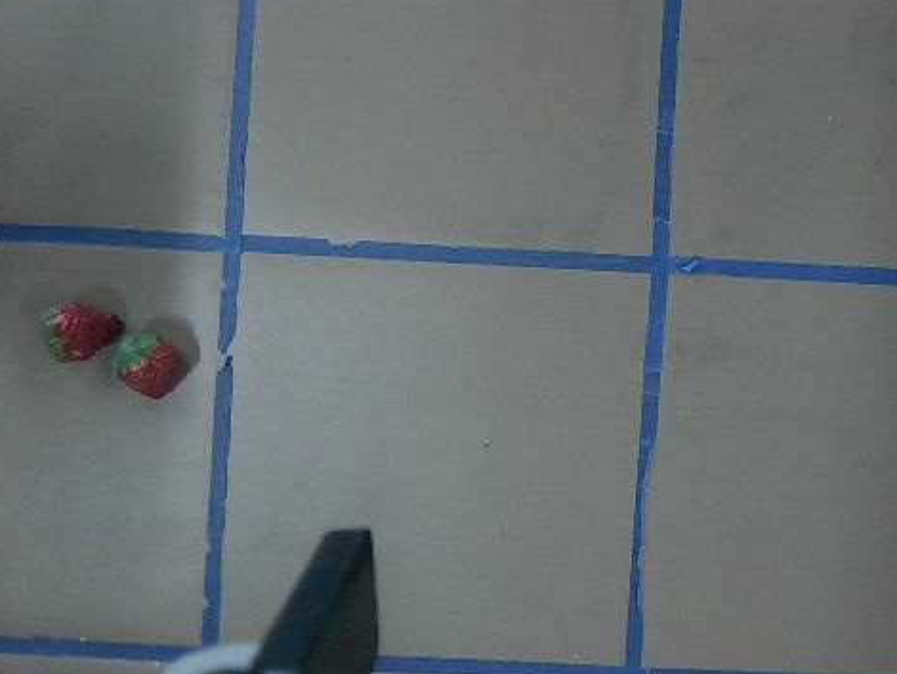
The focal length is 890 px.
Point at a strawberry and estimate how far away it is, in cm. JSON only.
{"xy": [79, 329], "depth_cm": 48.1}
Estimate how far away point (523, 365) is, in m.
0.51
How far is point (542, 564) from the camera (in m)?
0.51
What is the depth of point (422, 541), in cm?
50.4
